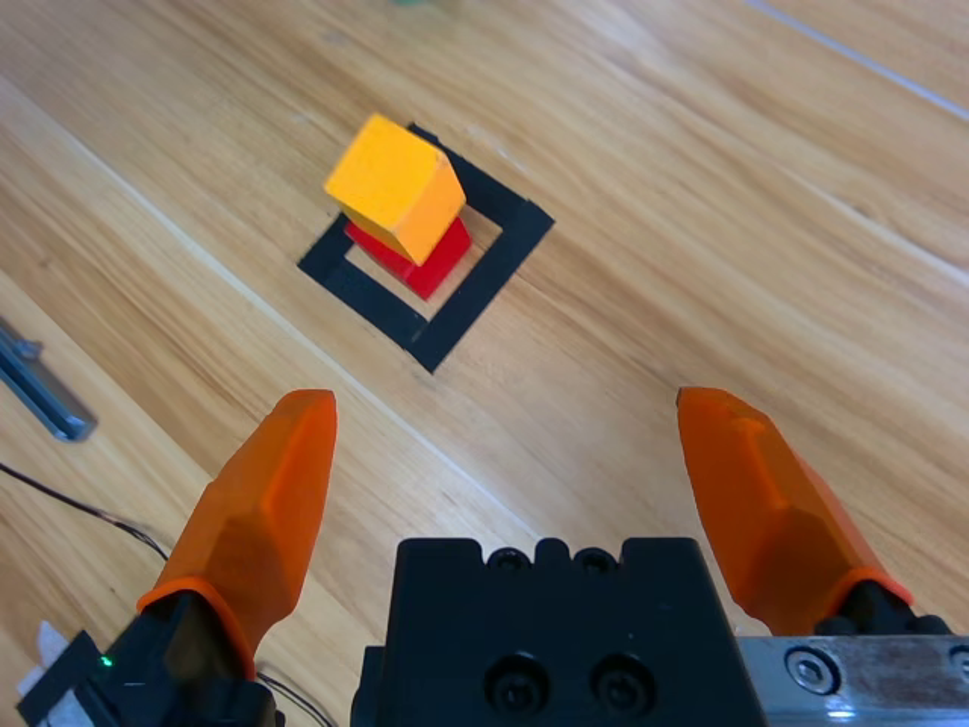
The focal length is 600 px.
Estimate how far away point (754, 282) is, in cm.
28.7
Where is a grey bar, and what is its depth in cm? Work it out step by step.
Pixel: (38, 386)
Opposite edges: (21, 399), (51, 371)
Apparent size = √((51 - 21)² + (399 - 371)²) = 41 px
Real size ≈ 2.3 cm
Depth = focal length · real size / apparent size = 600 · 2.3 / 41 = 33.7 cm
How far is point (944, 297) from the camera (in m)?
0.27
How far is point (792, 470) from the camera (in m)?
0.11
